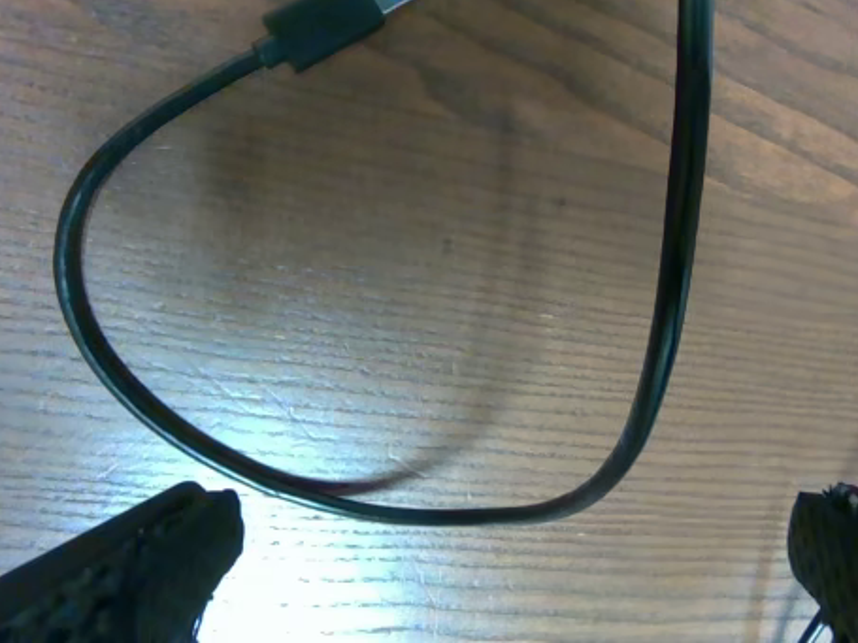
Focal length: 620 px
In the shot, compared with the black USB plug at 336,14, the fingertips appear lower.
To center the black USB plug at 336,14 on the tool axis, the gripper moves 47 millimeters to the left and 70 millimeters up.
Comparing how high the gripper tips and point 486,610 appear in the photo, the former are higher.
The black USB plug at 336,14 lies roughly 134 millimeters from the fingertips.
